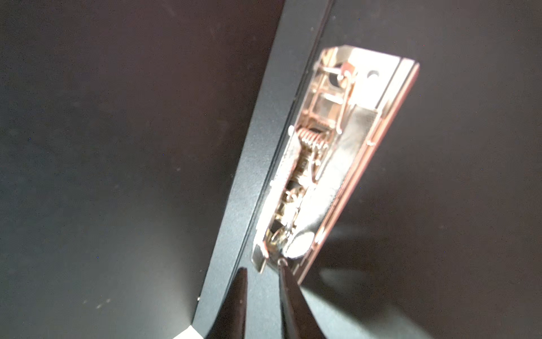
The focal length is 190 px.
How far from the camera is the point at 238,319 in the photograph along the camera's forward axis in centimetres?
6.3

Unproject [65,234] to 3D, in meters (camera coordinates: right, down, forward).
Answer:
(-0.072, 0.022, 0.070)

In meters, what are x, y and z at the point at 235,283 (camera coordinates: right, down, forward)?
(-0.011, 0.045, 0.080)

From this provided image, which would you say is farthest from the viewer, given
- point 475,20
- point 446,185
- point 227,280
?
point 227,280

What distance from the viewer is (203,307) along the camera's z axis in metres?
0.158

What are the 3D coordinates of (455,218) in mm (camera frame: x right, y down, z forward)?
(75, 18, 73)

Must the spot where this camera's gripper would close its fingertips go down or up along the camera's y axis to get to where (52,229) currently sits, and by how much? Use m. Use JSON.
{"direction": "up", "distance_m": 0.030}

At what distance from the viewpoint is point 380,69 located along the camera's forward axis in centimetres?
6.3

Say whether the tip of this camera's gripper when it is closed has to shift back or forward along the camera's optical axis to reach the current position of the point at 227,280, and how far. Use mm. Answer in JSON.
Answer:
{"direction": "forward", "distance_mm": 74}

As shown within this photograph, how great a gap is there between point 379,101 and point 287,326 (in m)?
0.081

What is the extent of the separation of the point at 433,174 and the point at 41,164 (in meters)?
0.134

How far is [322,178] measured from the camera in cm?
11.1

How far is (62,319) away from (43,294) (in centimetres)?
1.9

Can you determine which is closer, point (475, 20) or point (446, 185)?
point (475, 20)

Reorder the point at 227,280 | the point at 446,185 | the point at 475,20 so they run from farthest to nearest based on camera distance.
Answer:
1. the point at 227,280
2. the point at 446,185
3. the point at 475,20

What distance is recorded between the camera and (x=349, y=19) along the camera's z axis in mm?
67

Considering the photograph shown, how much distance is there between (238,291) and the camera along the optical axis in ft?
0.248

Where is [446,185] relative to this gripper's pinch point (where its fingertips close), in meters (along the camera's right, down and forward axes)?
(0.071, -0.045, -0.023)

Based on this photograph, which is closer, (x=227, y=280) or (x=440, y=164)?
(x=440, y=164)

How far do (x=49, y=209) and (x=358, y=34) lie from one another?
118 mm

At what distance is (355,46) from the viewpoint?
2.58 inches

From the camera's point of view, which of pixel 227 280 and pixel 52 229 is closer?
pixel 52 229

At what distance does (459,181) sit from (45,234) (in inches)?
5.86

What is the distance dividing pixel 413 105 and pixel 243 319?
9.1 centimetres

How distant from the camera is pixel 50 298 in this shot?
76mm

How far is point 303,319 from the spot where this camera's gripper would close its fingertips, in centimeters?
3.6

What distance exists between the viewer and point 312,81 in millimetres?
77
